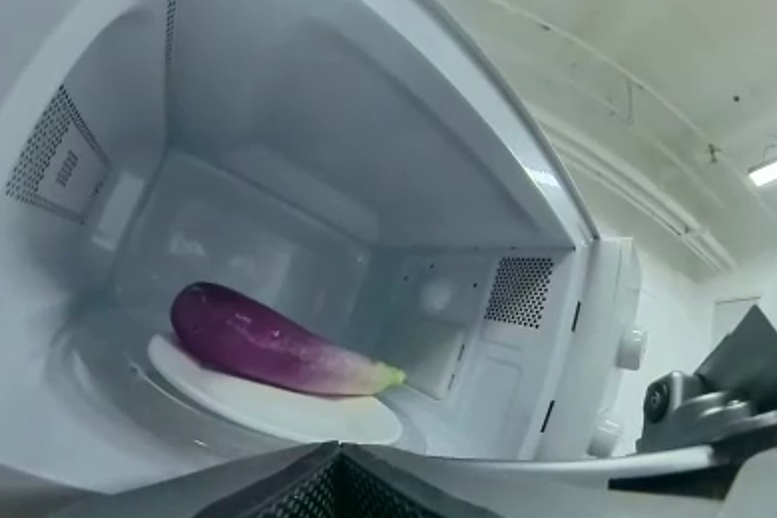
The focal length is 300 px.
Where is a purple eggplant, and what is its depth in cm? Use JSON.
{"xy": [238, 337], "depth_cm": 15.4}
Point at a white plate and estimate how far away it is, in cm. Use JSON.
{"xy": [295, 417], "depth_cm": 14.4}
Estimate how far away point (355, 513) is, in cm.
8.6
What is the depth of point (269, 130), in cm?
20.1
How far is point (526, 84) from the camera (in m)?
2.009
